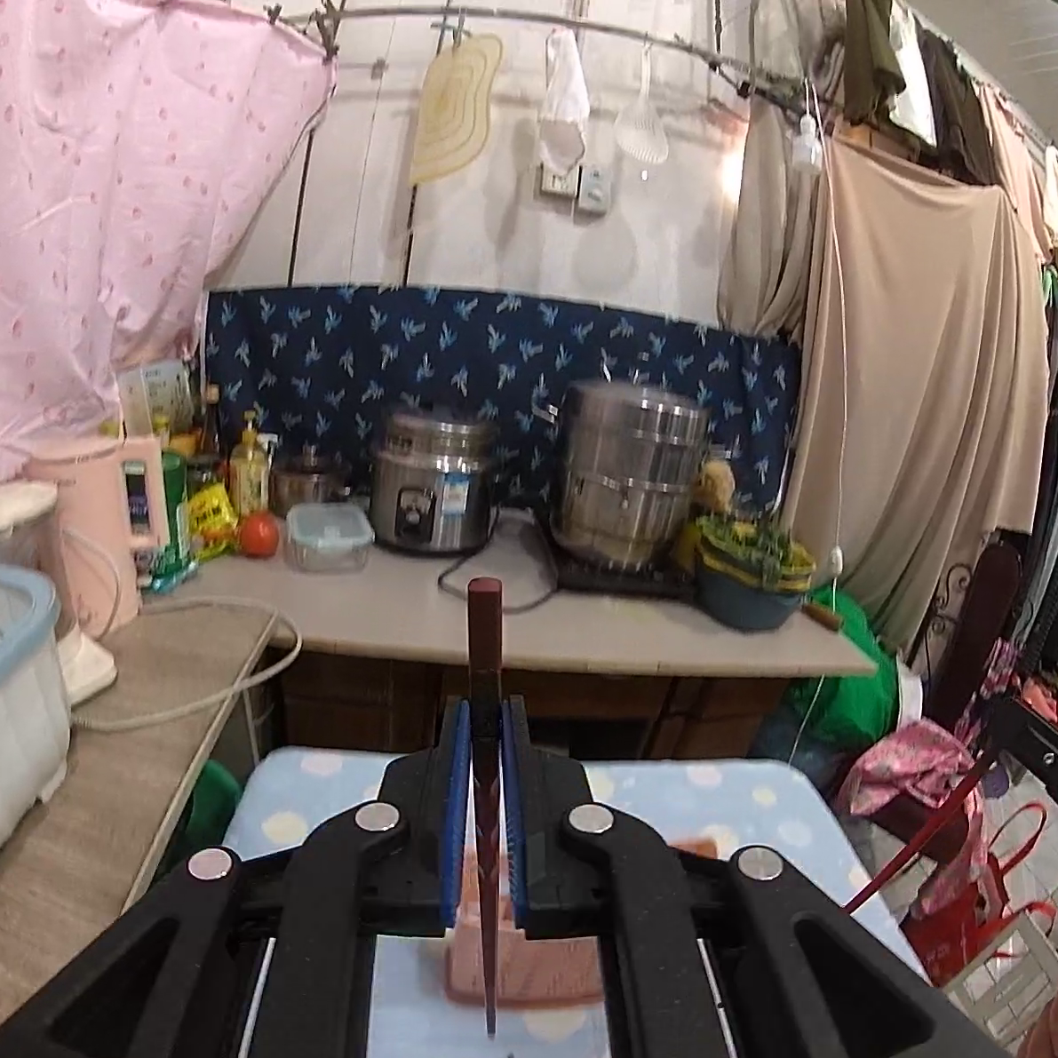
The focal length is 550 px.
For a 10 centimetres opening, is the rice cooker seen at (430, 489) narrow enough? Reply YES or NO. NO
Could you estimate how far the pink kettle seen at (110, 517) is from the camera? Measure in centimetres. about 57.9 centimetres
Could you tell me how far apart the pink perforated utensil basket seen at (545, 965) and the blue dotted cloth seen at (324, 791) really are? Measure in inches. about 12.5 inches
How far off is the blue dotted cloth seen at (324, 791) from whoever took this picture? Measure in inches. about 20.9 inches
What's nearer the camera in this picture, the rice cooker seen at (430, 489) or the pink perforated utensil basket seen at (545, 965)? the pink perforated utensil basket
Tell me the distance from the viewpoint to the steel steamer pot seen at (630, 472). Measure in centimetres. about 90.2 centimetres
